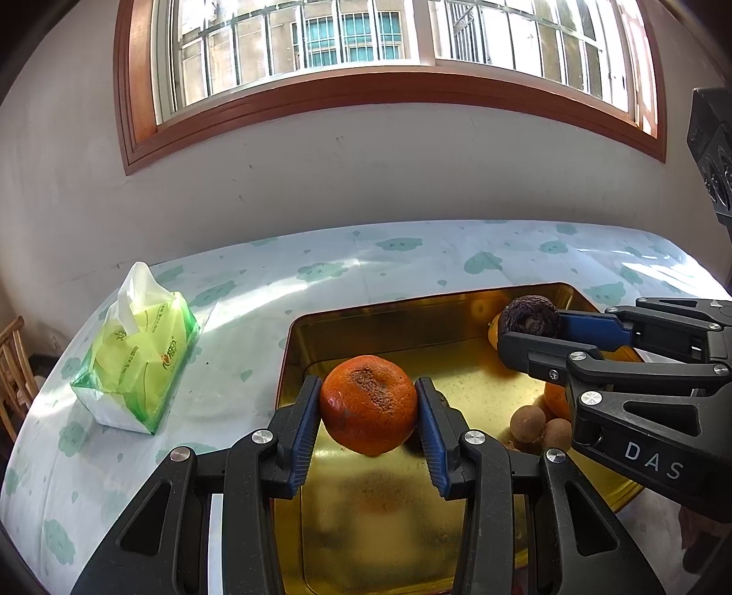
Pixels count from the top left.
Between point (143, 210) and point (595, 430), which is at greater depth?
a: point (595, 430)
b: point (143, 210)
b
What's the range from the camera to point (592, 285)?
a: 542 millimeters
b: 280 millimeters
b
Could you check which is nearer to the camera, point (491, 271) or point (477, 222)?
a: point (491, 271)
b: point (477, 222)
a
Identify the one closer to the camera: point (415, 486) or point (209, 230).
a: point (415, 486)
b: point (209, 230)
a
